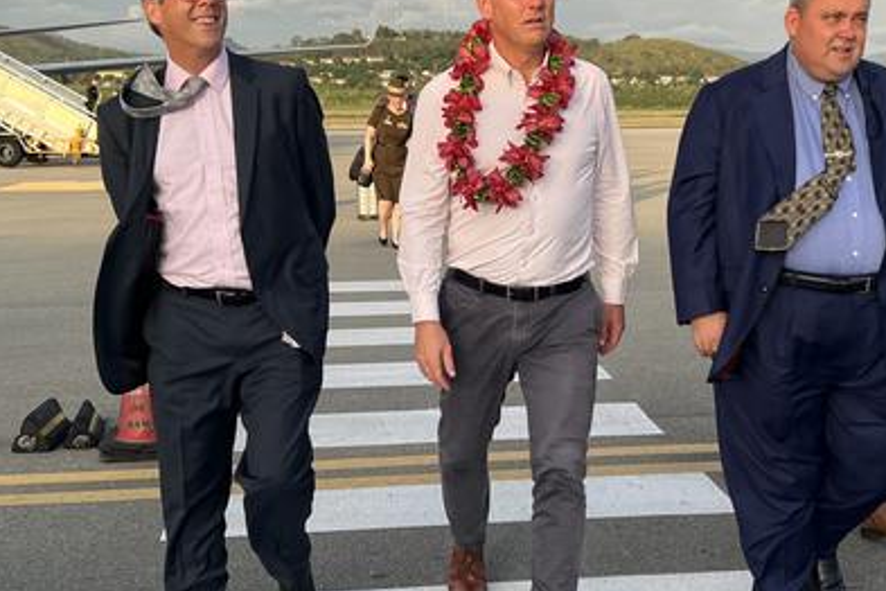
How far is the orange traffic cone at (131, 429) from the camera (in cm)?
603.1
